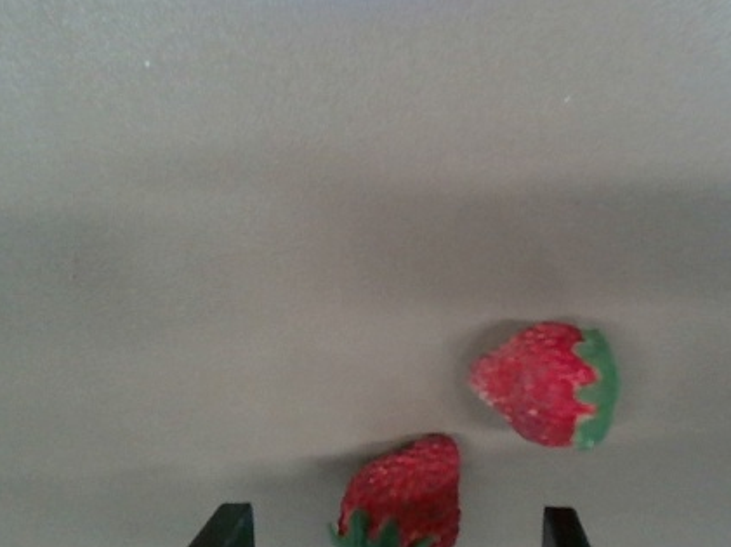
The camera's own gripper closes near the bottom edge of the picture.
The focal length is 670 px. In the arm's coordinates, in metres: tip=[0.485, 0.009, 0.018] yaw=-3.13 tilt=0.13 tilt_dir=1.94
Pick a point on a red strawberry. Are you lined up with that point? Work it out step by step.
Red strawberry: pixel (398, 518)
Spot straight below the gripper: (403, 525)
Offset right in the image ≈ -0.001 m
Offset up in the image ≈ 0.001 m
Image right, in the arm's axes = (cos(yaw), sin(yaw)) = (cos(-3.13), sin(-3.13)) = (-1.000, -0.012)
Image up, in the arm's axes = (-sin(yaw), cos(yaw)) = (0.012, -1.000)
Move = offset right · image right + offset up · image up = -0.001 · (-1.000, -0.012) + 0.001 · (0.012, -1.000) = (0.001, -0.001) m
Goal = tip + move = (0.485, 0.009) + (0.001, -0.001) = (0.486, 0.008) m
Distance to move = √(0.001² + (-0.001)²) = 0.001 m
Lined up (within 0.02 m)? 0.001 < 0.02, so yes
